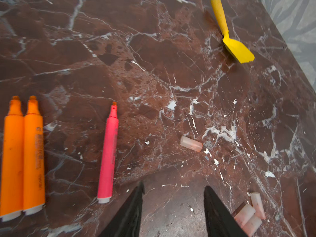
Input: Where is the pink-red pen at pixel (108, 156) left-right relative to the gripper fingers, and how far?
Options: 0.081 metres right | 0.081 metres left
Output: 0.081 metres left
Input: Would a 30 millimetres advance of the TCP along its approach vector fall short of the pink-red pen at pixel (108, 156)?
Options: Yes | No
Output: Yes
